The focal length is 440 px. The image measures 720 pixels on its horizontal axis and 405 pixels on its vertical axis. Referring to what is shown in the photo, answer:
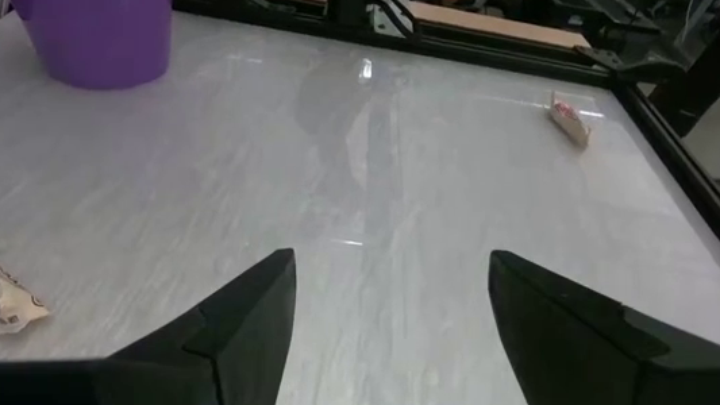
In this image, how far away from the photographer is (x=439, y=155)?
16.22 inches

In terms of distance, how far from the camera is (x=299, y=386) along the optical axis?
24.1 centimetres

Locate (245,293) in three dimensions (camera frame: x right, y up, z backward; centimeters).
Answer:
(-2.1, -1.7, -8.0)

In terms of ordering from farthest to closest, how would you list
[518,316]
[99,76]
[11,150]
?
[99,76] → [11,150] → [518,316]

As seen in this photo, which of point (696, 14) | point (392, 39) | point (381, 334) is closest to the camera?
point (381, 334)

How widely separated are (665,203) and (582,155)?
0.281 feet

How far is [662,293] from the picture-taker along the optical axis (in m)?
0.341

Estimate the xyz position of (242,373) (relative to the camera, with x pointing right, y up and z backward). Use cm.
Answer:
(-1.8, -2.6, -6.8)

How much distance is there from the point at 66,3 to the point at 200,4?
0.705ft

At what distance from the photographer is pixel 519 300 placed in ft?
0.291

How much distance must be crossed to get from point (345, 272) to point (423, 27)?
16.06 inches

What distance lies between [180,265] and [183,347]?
23.7cm

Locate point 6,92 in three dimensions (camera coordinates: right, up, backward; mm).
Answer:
(-299, 93, -360)

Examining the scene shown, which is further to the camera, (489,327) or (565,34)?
(565,34)

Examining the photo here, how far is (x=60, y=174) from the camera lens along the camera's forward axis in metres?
0.311

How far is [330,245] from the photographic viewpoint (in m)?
0.314

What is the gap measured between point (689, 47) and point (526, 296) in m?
3.842

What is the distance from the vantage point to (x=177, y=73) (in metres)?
0.427

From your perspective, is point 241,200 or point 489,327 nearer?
point 489,327

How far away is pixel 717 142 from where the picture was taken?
2.400 m

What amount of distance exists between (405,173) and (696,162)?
325 mm

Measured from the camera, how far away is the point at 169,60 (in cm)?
44.0

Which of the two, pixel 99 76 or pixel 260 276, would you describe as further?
pixel 99 76
